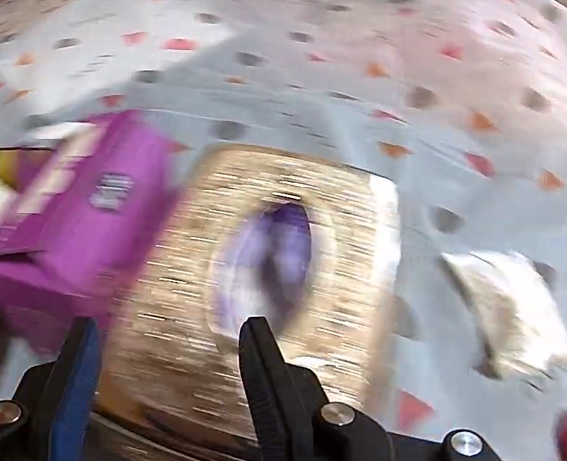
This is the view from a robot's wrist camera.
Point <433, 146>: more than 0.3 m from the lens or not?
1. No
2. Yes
2. Yes
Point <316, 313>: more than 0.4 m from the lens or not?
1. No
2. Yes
1. No
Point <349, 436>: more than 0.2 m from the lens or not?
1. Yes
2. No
2. No
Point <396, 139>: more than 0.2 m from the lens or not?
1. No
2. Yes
2. Yes
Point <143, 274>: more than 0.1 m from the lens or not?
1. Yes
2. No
1. Yes
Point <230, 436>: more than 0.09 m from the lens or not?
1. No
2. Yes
2. Yes
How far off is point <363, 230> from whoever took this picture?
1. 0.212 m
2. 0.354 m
1. 0.212 m
